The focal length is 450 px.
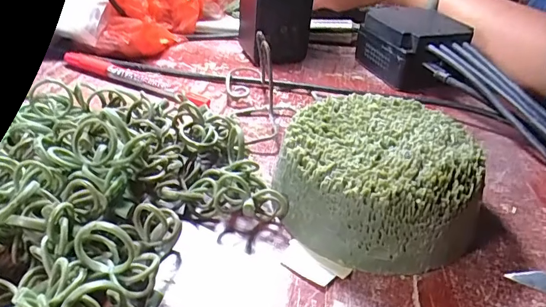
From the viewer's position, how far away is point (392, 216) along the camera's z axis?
0.648 feet

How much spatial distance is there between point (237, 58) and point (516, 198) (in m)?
0.27

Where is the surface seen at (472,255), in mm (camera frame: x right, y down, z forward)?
(100, 51, 225)

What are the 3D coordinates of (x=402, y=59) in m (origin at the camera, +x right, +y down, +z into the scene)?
(0.106, -0.077, 0.366)

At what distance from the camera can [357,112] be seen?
9.70 inches

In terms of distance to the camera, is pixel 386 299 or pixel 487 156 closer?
pixel 386 299

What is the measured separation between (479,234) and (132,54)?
12.08 inches

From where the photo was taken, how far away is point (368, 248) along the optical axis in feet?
0.67

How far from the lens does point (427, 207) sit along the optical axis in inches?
7.79

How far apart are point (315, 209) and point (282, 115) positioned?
135 millimetres

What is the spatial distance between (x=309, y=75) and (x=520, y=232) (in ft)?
0.72

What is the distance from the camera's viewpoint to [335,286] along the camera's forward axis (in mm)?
202

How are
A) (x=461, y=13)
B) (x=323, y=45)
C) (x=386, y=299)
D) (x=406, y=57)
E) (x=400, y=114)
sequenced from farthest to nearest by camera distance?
(x=323, y=45)
(x=461, y=13)
(x=406, y=57)
(x=400, y=114)
(x=386, y=299)

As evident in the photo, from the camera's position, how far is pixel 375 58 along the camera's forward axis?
0.40 metres

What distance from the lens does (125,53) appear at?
387 millimetres

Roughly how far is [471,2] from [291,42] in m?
0.17

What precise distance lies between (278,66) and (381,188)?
238 mm

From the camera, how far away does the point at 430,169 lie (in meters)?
0.21

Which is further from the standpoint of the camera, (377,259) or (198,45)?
(198,45)

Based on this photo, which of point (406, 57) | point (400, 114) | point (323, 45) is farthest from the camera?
point (323, 45)

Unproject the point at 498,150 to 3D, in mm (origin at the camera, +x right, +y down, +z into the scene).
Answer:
(158, -2, 314)

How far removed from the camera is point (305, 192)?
214mm

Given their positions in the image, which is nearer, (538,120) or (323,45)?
(538,120)
